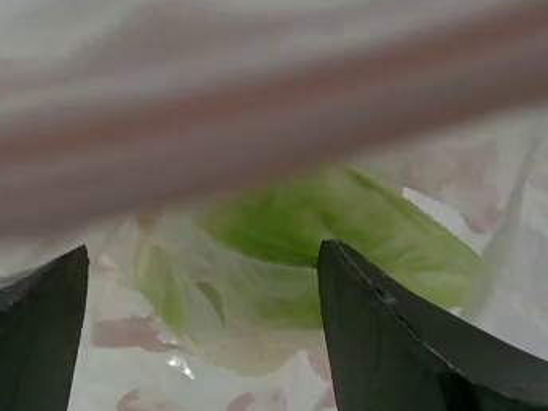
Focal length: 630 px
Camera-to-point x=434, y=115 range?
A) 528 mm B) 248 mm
B)
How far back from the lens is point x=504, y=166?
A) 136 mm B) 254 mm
B)
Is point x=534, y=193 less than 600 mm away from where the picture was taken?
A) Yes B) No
A)
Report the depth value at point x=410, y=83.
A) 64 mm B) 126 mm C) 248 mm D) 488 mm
C)
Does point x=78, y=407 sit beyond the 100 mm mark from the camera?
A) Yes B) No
A)
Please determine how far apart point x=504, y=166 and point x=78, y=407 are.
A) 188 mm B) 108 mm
A)
